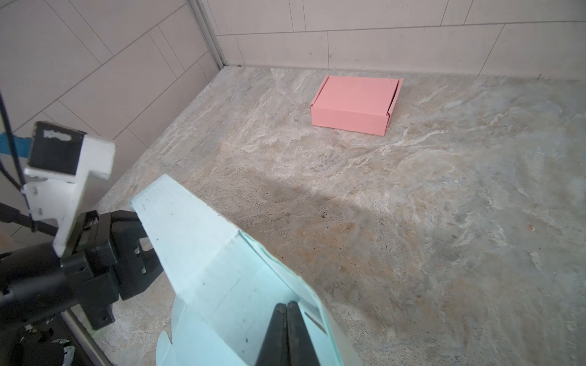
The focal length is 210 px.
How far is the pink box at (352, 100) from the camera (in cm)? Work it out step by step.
Real span: about 15.4 cm
Endpoints: (315, 95), (393, 107)
Span in the image = sqrt((393 - 315)^2 + (107 - 95)^2) = 79 px
Distance from the camera = focal length * real span / span in the image = 210 * 15.4 / 79 = 40.9 cm
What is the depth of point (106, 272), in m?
0.16
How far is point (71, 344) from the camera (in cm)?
32.1
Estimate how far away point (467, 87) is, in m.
0.41
